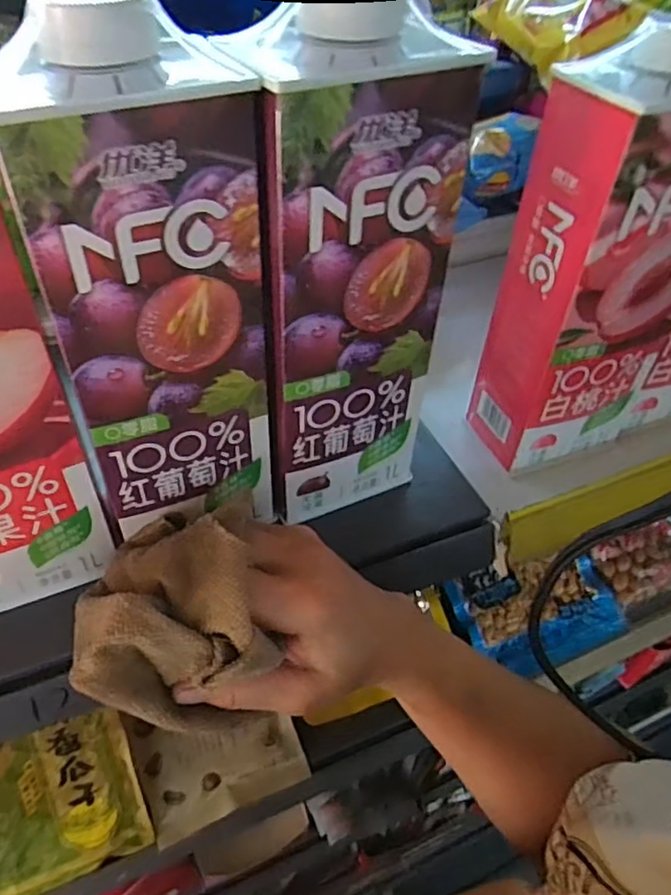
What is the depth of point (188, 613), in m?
0.25
